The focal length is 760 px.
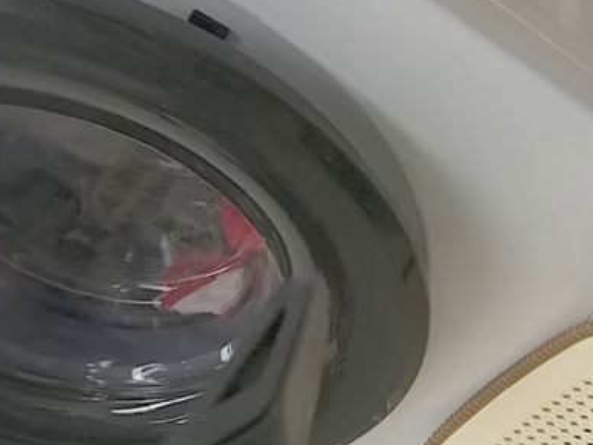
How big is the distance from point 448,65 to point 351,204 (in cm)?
9.5

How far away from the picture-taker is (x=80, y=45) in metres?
0.374

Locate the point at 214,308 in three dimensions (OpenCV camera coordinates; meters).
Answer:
(-0.068, 0.076, 0.681)

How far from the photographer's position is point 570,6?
1.739ft

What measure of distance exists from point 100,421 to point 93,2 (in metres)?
0.428

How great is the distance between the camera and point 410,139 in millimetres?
452

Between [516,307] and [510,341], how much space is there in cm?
4.0

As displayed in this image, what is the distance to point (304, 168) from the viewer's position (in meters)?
0.418

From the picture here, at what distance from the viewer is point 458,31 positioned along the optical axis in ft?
1.316

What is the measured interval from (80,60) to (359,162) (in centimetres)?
14.4

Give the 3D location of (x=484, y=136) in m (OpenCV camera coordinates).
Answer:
(0.112, -0.052, 0.444)

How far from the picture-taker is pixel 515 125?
0.436 m

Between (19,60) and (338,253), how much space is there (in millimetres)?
197

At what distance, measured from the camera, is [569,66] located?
1.454 ft

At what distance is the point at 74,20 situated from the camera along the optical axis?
0.363 m

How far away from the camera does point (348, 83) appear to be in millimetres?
432

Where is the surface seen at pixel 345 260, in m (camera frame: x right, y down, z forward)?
(0.030, 0.024, 0.471)

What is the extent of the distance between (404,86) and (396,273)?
0.117 m
